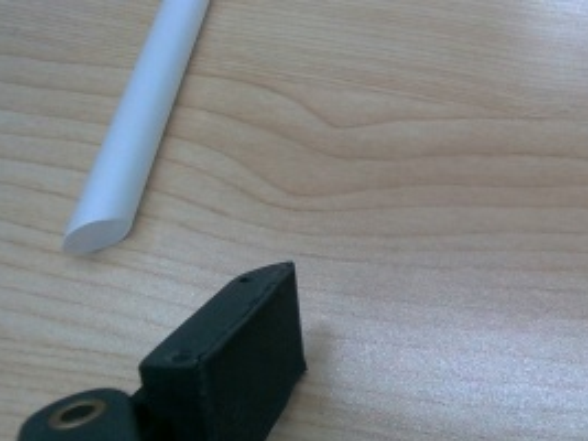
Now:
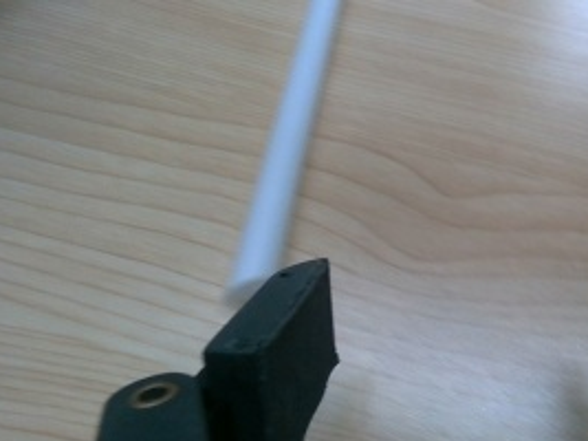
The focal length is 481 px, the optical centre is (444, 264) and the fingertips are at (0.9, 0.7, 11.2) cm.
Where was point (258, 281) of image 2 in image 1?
[105, 225]
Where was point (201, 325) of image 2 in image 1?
[45, 279]
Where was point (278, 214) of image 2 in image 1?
[134, 157]
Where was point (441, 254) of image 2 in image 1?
[324, 189]
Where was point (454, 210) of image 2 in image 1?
[343, 141]
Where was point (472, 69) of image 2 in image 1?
out of view
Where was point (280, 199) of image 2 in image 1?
[138, 141]
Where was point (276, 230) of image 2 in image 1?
[130, 172]
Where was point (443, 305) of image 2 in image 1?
[323, 243]
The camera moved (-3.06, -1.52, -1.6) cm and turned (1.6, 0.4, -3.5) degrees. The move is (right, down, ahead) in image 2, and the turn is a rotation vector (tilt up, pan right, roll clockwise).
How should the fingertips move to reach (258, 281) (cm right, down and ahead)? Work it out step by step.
Same point in image 1: (105, 225)
Lens distortion: small
With the camera's turn undone = (105, 225) rotated by (-1.6, -0.4, 3.5) degrees = (103, 218)
Disparity in x = 103 − 258 = -155 px
Pixels from centre = 103 − 444 = -341 px
Depth = (focal length × move right − pixels from centre × move ahead) / disparity = (481 × (-3.06) − (-341) × (-1.6)) / (-155) = (-1471.86 − 545.6) / (-155) = -2017.46 / (-155) = 13.0 cm
Right of the camera = (x − centre x) × depth / focal length = (258 − 444) × 13.0 / 481 = -5.0 cm
Down from the camera = (y − centre y) × depth / focal length = (281 − 264) × 13.0 / 481 = 0.5 cm
From the fingertips = (right, down, depth) − fingertips = (-5.0, 0.5, 13.0) − (0.9, 0.7, 11.2) = (-5.9, -0.2, 1.8) cm
Between the fingers? no
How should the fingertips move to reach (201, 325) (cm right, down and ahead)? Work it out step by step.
Same point in image 1: (45, 279)
Lens distortion: small
With the camera's turn undone = (45, 279) rotated by (-1.6, -0.4, 3.5) degrees = (38, 268)
Disparity in x = 38 − 201 = -163 px
Pixels from centre = 38 − 444 = -406 px
Depth = (focal length × move right − pixels from centre × move ahead) / disparity = (481 × (-3.06) − (-406) × (-1.6)) / (-163) = (-1471.86 − 649.6) / (-163) = -2121.46 / (-163) = 13.0 cm
Right of the camera = (x − centre x) × depth / focal length = (201 − 444) × 13.0 / 481 = -6.6 cm
Down from the camera = (y − centre y) × depth / focal length = (325 − 264) × 13.0 / 481 = 1.6 cm
From the fingertips = (right, down, depth) − fingertips = (-6.6, 1.6, 13.0) − (0.9, 0.7, 11.2) = (-7.5, 0.9, 1.8) cm
Between the fingers? no
